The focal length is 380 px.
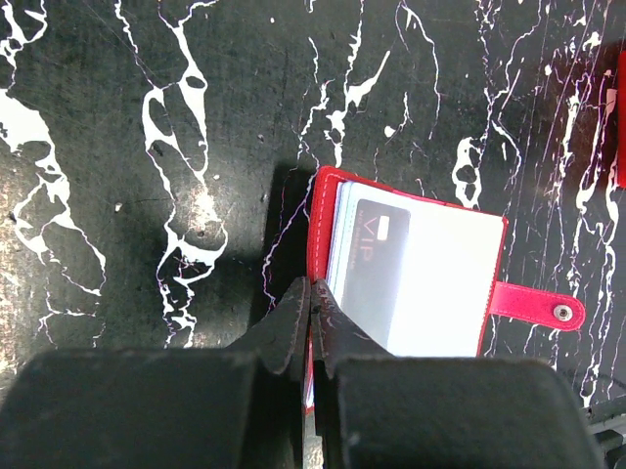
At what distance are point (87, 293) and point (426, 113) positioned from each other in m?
0.182

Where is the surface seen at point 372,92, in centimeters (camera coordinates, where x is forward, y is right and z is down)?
(18.8, 2.9, -7.2)

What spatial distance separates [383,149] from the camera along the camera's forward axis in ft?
0.642

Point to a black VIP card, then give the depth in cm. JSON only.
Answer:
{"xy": [368, 264], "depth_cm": 17.9}

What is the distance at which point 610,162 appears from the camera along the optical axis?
0.296 m

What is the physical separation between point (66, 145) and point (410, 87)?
159mm

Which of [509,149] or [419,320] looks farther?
[509,149]

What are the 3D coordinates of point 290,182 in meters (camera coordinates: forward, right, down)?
(0.174, -0.011, -0.026)

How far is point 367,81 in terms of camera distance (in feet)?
0.609

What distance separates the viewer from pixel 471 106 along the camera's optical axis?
22.0cm

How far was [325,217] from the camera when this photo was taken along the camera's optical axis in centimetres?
15.6

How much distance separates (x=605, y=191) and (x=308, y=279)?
0.284 meters

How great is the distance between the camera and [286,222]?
176mm

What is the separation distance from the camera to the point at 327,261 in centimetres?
16.1

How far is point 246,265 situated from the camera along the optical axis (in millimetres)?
170

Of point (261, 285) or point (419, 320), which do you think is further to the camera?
point (419, 320)

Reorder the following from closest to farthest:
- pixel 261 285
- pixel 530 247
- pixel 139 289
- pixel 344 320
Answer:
pixel 344 320 < pixel 139 289 < pixel 261 285 < pixel 530 247

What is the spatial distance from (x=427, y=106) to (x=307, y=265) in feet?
0.376
